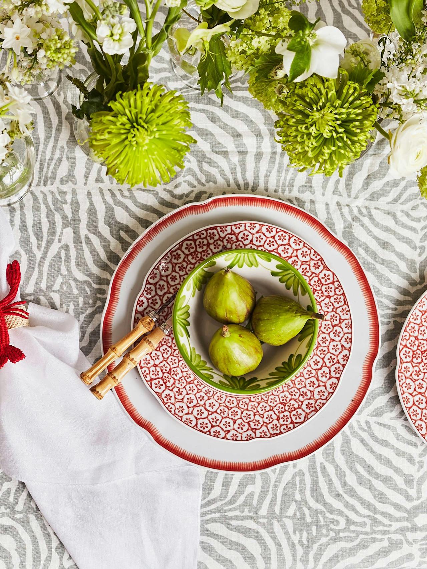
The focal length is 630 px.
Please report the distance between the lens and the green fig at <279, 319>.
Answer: 58.7 centimetres
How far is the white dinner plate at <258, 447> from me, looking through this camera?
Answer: 64.5 centimetres
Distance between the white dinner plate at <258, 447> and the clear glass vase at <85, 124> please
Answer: 36.8 centimetres
